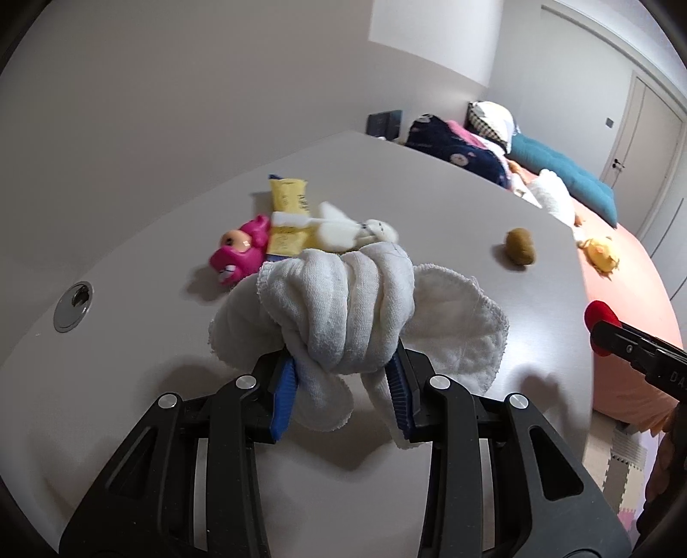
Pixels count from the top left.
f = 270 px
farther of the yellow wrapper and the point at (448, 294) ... The yellow wrapper
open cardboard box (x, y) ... Open cardboard box not visible
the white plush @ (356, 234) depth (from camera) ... 0.233 m
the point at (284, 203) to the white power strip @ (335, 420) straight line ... Not in this picture
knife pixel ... Not in frame
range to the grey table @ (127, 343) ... 0.154 m
